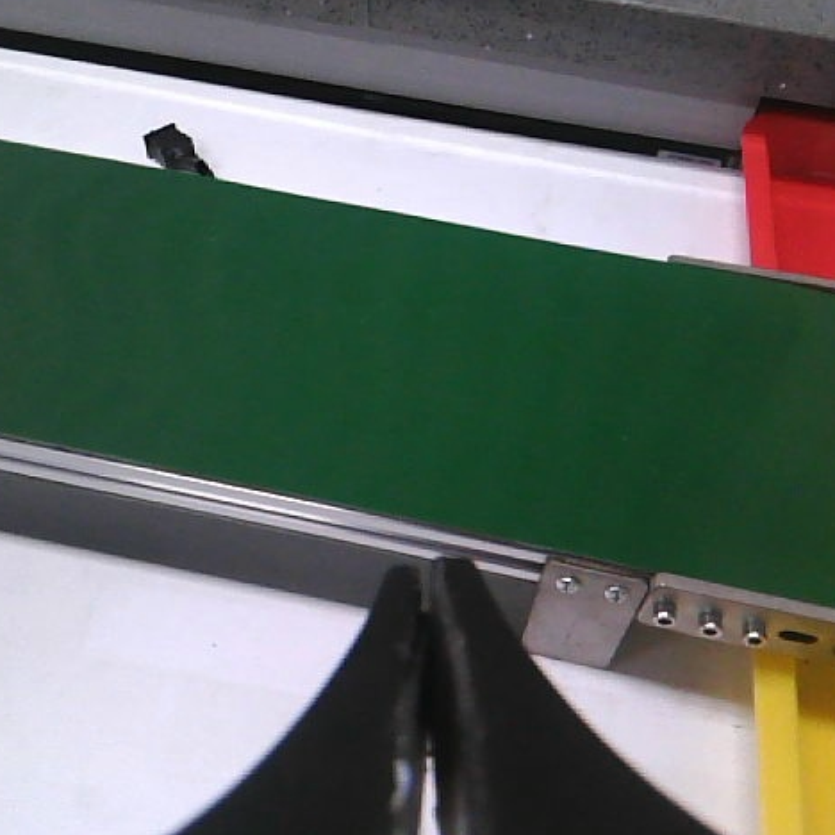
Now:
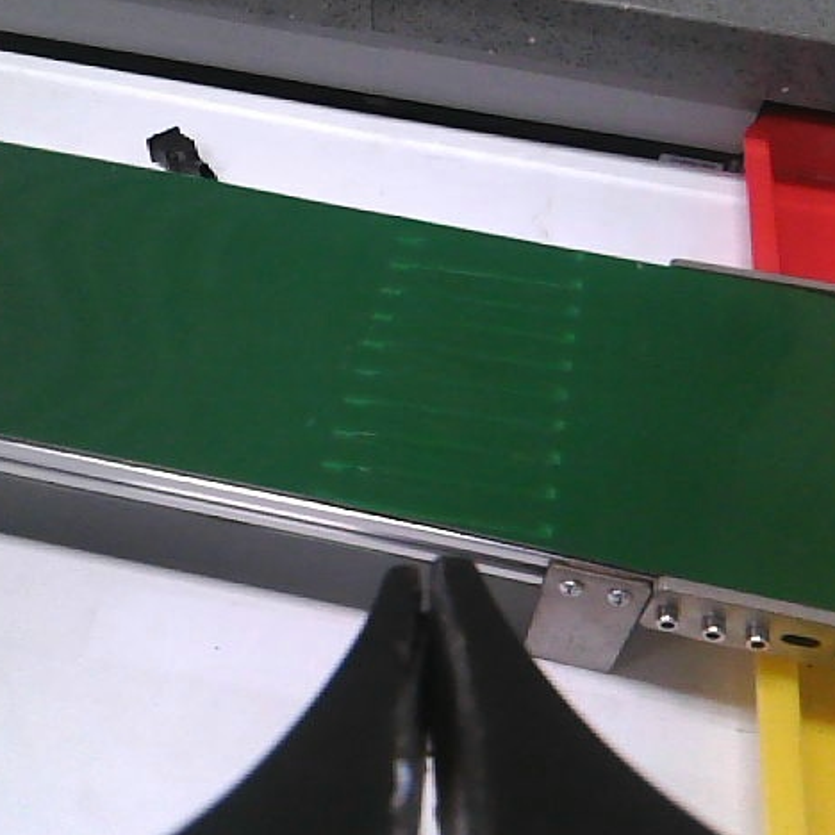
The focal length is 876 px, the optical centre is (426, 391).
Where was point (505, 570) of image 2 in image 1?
[504, 567]
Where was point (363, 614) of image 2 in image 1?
[363, 613]
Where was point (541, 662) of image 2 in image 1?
[539, 659]
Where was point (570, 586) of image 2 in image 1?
[567, 582]
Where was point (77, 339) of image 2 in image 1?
[76, 338]
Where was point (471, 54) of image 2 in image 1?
[469, 50]
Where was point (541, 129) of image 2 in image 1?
[539, 125]
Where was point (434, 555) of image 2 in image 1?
[434, 554]
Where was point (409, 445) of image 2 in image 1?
[408, 443]
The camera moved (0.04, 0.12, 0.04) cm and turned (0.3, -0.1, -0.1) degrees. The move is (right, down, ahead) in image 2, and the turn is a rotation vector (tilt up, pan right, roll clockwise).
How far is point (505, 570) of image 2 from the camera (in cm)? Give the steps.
In image 1: (504, 567)
Lens distortion: small
Corrected for the turn = (504, 567) rotated by (-0.3, 0.1, 0.1) degrees = (505, 572)
Disparity in y = 572 - 570 = 2 px, too small to triangulate
Estimated depth ≈ 28.9 cm
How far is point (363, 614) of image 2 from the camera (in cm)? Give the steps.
In image 1: (363, 613)
Lens distortion: small
Corrected for the turn = (363, 613) rotated by (-0.3, 0.1, 0.1) degrees = (364, 618)
Disparity in y = 618 - 614 = 4 px, too small to triangulate
Estimated depth ≈ 33.8 cm
